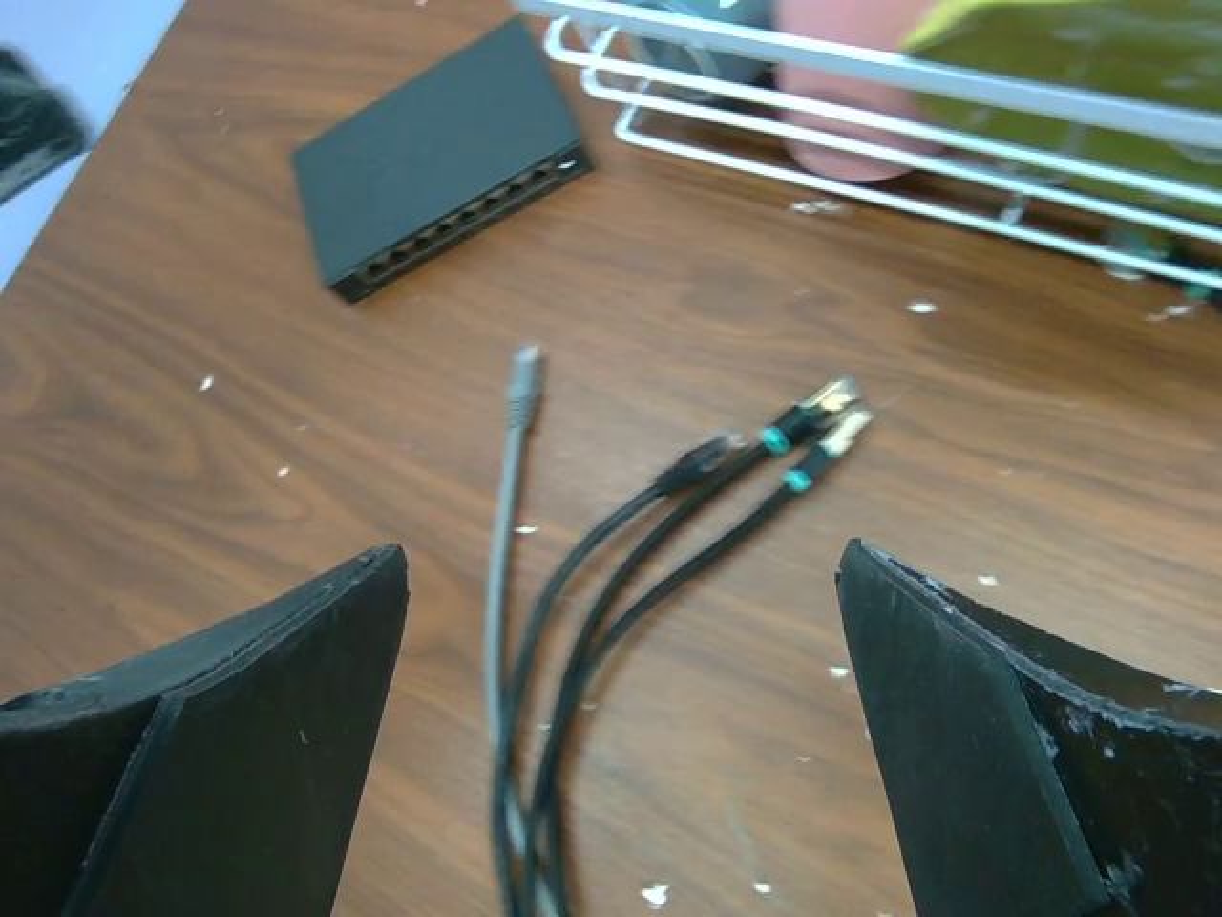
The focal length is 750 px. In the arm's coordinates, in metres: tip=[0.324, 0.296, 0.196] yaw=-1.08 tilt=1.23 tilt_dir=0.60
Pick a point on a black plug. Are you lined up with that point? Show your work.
Black plug: pixel (711, 457)
Where the gripper would land, going straight down: (755, 651)
Offset right in the image ~ -0.013 m
Offset up in the image ~ 0.083 m
Image right, in the arm's axes = (cos(yaw), sin(yaw)) = (cos(-1.08), sin(-1.08)) = (0.471, -0.882)
Image up, in the arm's axes = (-sin(yaw), cos(yaw)) = (0.882, 0.471)
Move = offset right * image right + offset up * image up = -0.013 * (0.471, -0.882) + 0.083 * (0.882, 0.471) = (0.067, 0.051) m
Goal = tip + move = (0.324, 0.296) + (0.067, 0.051) = (0.391, 0.347) m
Distance to move = sqrt(0.067**2 + 0.051**2) = 0.084 m
Lined up (within 0.02 m)? 0.084 >= 0.02, so no
